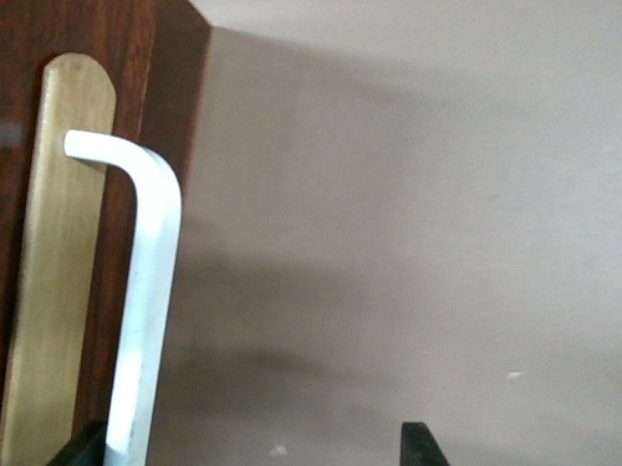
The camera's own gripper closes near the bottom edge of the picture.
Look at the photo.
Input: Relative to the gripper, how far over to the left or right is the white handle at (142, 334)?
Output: 0.029 meters to the left
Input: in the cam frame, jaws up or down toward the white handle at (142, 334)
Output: up
